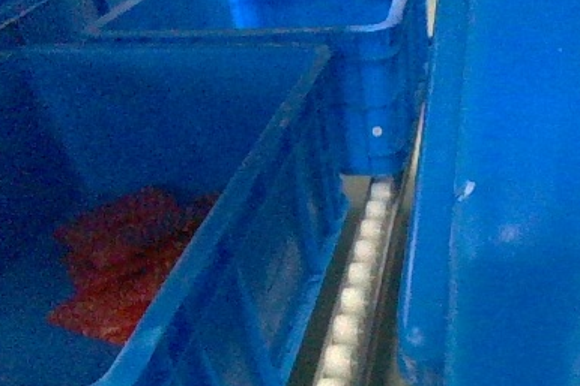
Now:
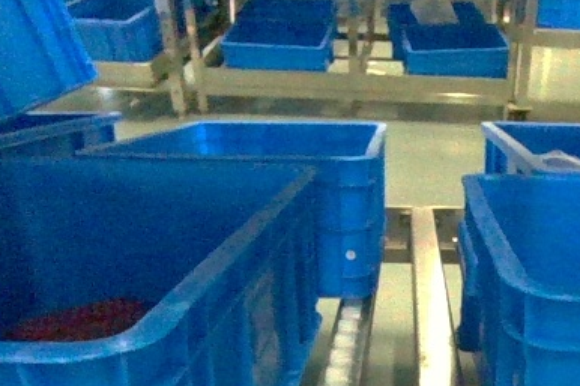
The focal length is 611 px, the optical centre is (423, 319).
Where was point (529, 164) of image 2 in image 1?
hidden
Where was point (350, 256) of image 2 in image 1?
[377, 132]
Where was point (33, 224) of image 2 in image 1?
[62, 116]
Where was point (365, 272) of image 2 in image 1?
[394, 148]
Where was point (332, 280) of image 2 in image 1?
[361, 157]
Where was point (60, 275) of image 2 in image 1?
[98, 164]
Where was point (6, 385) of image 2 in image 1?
out of view
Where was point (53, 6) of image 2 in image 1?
out of view
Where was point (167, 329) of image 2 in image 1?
[139, 369]
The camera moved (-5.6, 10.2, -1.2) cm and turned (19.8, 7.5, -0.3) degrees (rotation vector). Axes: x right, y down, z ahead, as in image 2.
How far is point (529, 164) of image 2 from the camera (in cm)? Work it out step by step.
In image 1: hidden, so can't triangulate
Depth ~ 64.0 cm
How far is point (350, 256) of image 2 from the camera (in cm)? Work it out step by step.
In image 1: (377, 132)
Lens distortion: small
Without the rotation = (377, 132) rotated by (-19.8, -7.5, 0.3) degrees = (299, 347)
Parallax in y = 347 - 256 = 91 px
Pixels from centre = 347 - 319 = 28 px
Depth = (focal length * move down - pixels from centre * move ahead) / parallax = (611 * 10.2 - 28 * (-1.2)) / 91 = (6232.2 - (-33.6)) / 91 = 6265.8 / 91 = 68.9 cm
